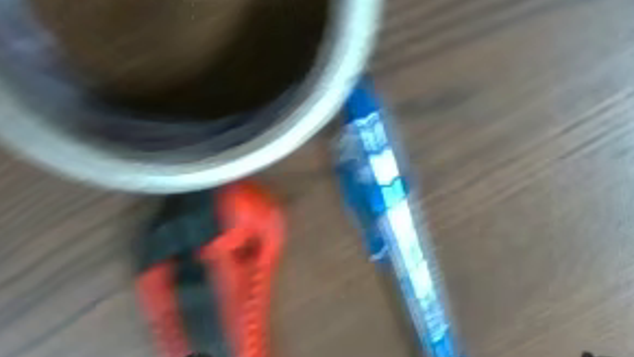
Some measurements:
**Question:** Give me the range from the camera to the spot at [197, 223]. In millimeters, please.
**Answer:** ~182 mm

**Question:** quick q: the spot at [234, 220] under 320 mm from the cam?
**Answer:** yes

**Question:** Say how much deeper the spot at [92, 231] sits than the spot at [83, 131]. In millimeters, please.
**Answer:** ~33 mm

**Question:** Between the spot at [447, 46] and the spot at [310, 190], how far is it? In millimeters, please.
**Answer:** ~52 mm

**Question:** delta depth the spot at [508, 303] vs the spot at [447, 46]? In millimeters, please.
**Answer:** ~32 mm

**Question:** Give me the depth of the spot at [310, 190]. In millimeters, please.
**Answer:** ~187 mm

